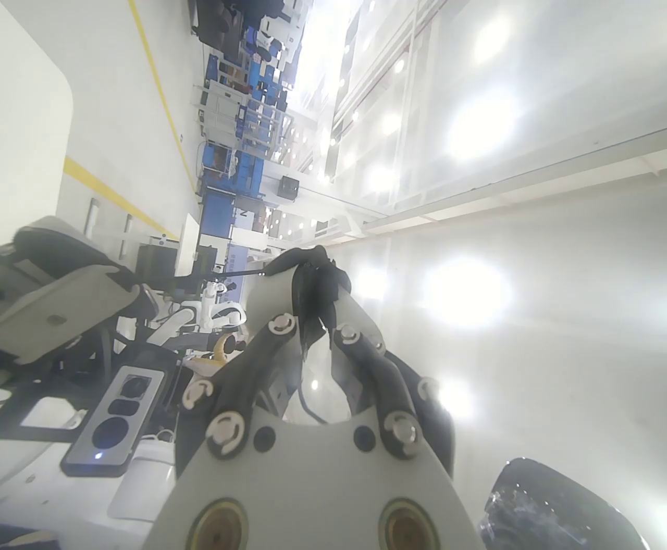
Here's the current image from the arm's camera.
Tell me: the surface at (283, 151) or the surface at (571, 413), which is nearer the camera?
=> The surface at (571, 413) is closer.
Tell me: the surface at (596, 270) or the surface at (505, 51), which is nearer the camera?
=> The surface at (596, 270) is closer.
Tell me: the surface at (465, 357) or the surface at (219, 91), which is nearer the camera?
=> The surface at (465, 357) is closer.
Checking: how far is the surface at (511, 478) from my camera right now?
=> Maybe 0.41 m.
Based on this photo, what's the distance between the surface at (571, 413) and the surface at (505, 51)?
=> Looks like 5.08 m.
